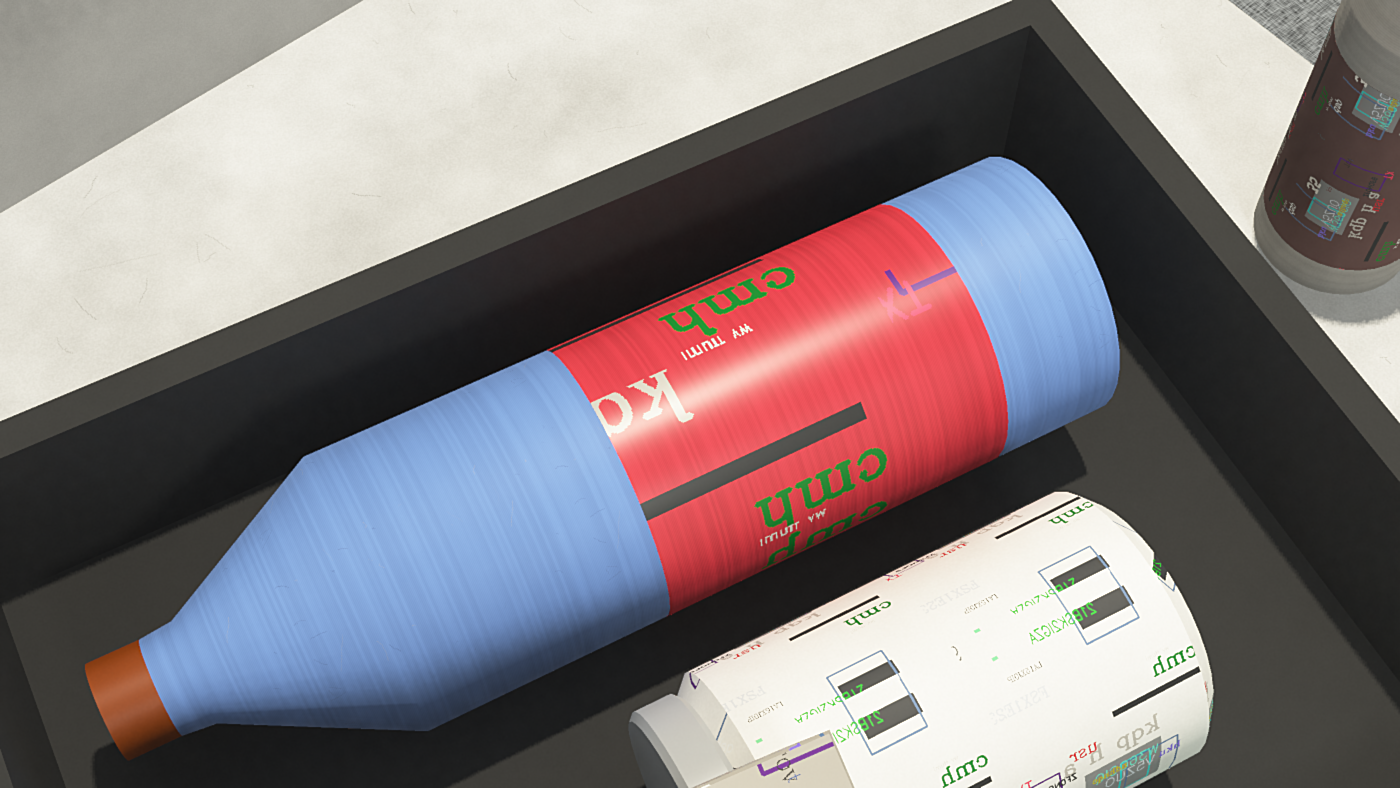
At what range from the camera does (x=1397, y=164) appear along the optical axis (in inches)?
22.92

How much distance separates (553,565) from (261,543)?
0.082m

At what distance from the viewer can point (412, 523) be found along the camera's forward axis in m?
0.503

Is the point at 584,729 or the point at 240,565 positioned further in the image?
the point at 584,729

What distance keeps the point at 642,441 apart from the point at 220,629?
0.128 m

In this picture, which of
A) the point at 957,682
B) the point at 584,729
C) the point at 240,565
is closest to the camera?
the point at 957,682

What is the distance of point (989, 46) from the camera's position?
2.000 feet

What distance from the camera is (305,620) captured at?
50.2 cm

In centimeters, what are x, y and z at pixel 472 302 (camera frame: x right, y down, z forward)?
(-7.2, -2.9, 58.4)

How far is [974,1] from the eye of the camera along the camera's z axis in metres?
0.716

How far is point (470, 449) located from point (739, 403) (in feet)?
0.252

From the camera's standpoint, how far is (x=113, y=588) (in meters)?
0.590

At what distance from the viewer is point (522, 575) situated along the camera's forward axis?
50.8 cm

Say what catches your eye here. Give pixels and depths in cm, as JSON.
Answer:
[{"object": "bottle", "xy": [636, 469], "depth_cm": 51.5}]

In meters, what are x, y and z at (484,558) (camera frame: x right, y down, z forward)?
(-0.059, 0.045, 0.504)

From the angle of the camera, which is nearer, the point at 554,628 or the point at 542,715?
the point at 554,628

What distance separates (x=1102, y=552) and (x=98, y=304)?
361 mm

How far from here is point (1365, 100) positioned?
22.35 inches
